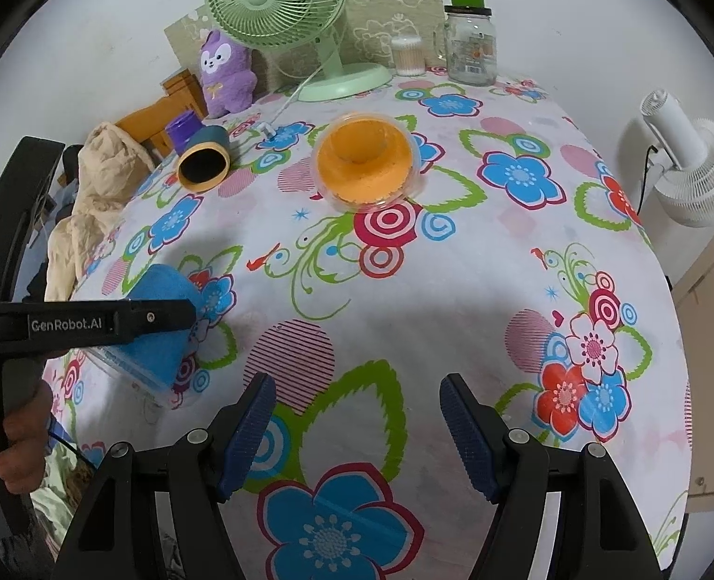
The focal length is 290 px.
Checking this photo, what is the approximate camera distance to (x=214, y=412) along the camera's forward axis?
15.1 centimetres

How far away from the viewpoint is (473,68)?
31.4cm

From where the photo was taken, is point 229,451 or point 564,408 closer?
point 229,451

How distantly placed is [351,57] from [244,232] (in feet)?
1.551

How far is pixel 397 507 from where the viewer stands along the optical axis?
10.7 centimetres

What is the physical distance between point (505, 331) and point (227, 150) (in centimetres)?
33.2

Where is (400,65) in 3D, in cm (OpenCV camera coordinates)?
(7.6, -40.0, 39.5)

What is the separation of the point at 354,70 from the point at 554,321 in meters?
0.491

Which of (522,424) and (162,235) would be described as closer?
(522,424)

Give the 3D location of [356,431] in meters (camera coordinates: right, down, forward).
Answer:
(0.000, 0.071, 0.132)

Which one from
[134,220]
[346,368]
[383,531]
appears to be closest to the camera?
[383,531]

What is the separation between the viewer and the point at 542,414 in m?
0.115

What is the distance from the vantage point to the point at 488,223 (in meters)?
0.186

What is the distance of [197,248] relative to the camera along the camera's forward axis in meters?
0.242

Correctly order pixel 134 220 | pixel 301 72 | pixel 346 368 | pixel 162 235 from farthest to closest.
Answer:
pixel 301 72 → pixel 134 220 → pixel 162 235 → pixel 346 368

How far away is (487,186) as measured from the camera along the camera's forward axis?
0.677ft

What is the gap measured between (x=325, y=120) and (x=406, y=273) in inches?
10.75

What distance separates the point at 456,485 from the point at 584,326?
4.57 inches

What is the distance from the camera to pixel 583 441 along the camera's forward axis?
0.327 ft

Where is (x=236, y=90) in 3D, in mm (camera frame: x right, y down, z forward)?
(-235, -394, 433)

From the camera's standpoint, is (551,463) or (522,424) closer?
(551,463)

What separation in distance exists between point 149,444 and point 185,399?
52mm

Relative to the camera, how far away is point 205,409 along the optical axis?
154 mm
